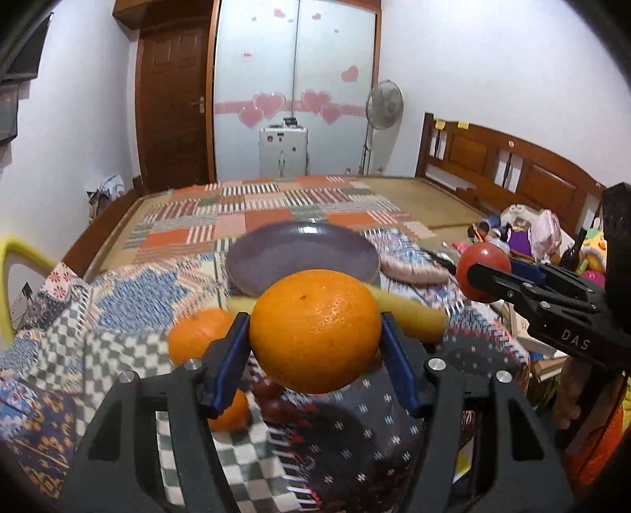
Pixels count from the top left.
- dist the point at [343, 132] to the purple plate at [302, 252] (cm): 212.0
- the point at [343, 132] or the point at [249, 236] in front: point at [249, 236]
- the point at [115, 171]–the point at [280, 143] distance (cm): 167.4
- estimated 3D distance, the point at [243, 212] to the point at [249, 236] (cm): 62.8
